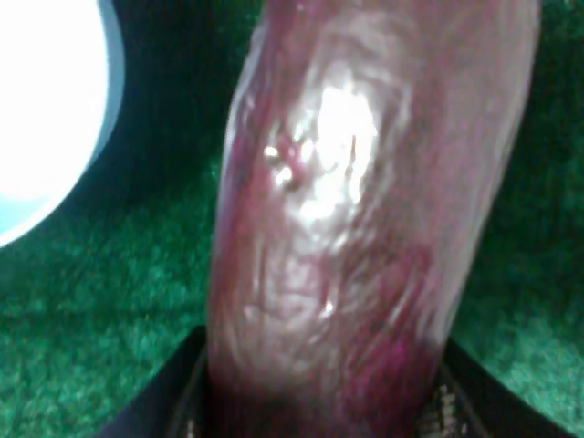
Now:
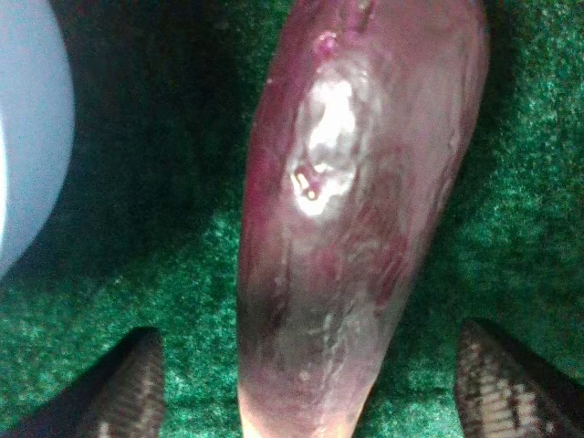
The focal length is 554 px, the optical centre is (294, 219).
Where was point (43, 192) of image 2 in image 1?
[111, 119]
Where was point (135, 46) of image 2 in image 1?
[160, 39]
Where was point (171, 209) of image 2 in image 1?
[180, 155]
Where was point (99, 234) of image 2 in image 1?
[128, 175]
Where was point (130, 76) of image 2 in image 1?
[155, 59]
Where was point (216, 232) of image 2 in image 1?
[212, 173]
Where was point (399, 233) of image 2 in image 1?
moved
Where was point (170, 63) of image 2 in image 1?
[183, 51]
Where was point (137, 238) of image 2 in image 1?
[155, 177]
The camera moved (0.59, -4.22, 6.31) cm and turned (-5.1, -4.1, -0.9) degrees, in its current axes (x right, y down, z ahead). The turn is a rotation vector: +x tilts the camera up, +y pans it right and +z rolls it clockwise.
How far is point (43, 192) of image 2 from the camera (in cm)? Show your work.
Match in image 1: (111, 119)
Lens distortion: small
Without the rotation = (111, 119) rotated by (5.1, 4.1, 0.9) degrees = (153, 67)
Shift in y = 67 - 192 = -125 px
Pixels from centre = 67 - 219 = -152 px
Depth = (focal length * move down - pixels from centre * move ahead) / shift = (554 * (-4.22) - (-152) * 6.31) / (-125) = (-2337.88 - (-959.12)) / (-125) = -1378.76 / (-125) = 11.0 cm
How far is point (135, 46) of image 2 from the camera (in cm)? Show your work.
Match in image 1: (160, 39)
Lens distortion: small
Without the rotation = (160, 39) rotated by (5.1, 4.1, 0.9) degrees = (201, -16)
Shift in x = 201 - 135 = 66 px
Pixels from centre = 201 - 294 = -93 px
Depth = (focal length * move right - pixels from centre * move ahead) / shift = (554 * 0.59 - (-93) * 6.31) / 66 = (326.86 - (-586.83)) / 66 = 913.69 / 66 = 13.8 cm
